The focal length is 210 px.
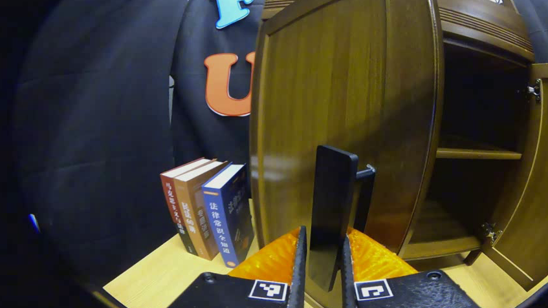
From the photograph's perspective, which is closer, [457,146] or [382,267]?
[382,267]

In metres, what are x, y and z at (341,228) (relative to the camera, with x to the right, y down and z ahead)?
(0.036, 0.050, 0.108)

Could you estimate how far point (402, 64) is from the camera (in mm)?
105

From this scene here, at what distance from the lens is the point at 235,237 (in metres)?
0.466

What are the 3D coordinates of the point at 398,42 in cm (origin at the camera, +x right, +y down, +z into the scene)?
(8.0, -8.7, 10.2)

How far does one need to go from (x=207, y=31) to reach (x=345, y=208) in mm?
1008

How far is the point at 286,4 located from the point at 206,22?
0.739 metres

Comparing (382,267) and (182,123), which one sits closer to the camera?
(382,267)

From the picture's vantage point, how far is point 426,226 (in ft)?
1.381

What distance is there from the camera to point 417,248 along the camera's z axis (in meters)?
0.354

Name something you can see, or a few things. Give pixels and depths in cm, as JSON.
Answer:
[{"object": "books", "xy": [213, 210], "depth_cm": 40.6}]

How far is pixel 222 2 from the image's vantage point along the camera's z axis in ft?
2.384

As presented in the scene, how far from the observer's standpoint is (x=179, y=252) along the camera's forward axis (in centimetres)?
49.6

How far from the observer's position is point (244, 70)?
79.4cm

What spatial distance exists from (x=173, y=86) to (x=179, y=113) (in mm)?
148

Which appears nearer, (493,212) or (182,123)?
(493,212)

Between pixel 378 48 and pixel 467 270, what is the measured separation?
0.635 meters

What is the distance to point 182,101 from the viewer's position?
0.847 m
